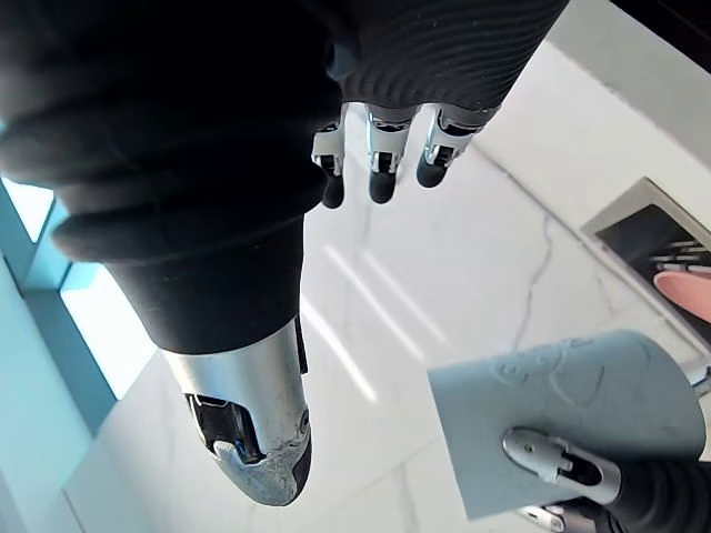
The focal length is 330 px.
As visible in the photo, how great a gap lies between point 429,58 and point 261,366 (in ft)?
0.255

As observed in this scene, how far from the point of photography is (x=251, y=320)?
65 millimetres

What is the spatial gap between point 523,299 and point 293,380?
618mm

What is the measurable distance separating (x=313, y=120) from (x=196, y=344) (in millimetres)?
49

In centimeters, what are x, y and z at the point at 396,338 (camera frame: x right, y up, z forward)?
(10.4, -12.1, 68.7)

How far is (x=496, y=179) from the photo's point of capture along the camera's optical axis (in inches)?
25.15

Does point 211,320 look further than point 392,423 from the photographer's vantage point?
No

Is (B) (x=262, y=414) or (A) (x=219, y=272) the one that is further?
(B) (x=262, y=414)

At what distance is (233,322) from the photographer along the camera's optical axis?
6.3 centimetres

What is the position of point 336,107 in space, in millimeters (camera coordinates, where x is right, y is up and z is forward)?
(-2, 35, 68)

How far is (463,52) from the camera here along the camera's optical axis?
7.2 cm

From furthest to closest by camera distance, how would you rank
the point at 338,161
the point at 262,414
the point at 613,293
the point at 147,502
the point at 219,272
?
the point at 147,502
the point at 613,293
the point at 338,161
the point at 262,414
the point at 219,272

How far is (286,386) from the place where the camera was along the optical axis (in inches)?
3.23

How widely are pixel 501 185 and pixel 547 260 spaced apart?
161 millimetres

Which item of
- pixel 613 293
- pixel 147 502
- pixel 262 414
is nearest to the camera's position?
pixel 262 414

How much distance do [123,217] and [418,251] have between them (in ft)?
2.187

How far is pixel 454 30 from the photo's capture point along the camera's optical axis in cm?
6.7

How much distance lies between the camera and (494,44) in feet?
0.228

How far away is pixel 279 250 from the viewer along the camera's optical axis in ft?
0.207

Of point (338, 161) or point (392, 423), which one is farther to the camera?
point (392, 423)

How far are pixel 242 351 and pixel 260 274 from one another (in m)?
0.018

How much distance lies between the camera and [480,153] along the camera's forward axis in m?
0.636

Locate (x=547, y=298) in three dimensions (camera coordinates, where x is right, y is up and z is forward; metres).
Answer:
(0.354, -0.033, 0.590)
